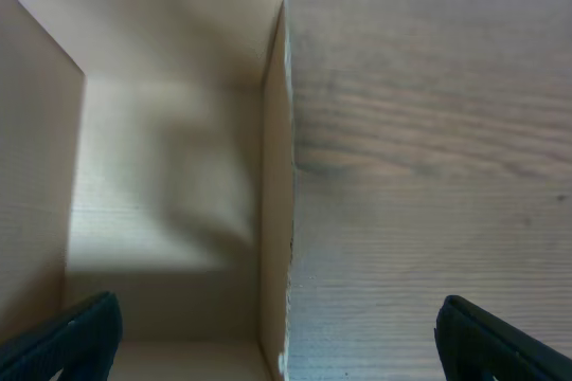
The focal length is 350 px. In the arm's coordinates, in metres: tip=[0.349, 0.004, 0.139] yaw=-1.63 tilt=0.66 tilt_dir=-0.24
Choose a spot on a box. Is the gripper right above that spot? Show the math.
Box: at (115, 169)
Spot straight below the gripper: (245, 280)
Gap right in the picture ≈ -0.093 m
Gap up in the picture ≈ 0.075 m
Picture right, in the arm's axes = (cos(yaw), sin(yaw)) = (cos(-1.63), sin(-1.63)) = (-0.059, -0.998)
Picture up, in the arm's axes = (-sin(yaw), cos(yaw)) = (0.998, -0.059)
Move = gap right × picture right + gap up × picture up = -0.093 × (-0.059, -0.998) + 0.075 × (0.998, -0.059) = (0.080, 0.088) m
New position = tip + move = (0.349, 0.004) + (0.080, 0.088) = (0.429, 0.092) m
Distance to move = √(0.080² + 0.088²) = 0.119 m
Lined up (within 0.02 m)? 0.119 ≥ 0.02, so no
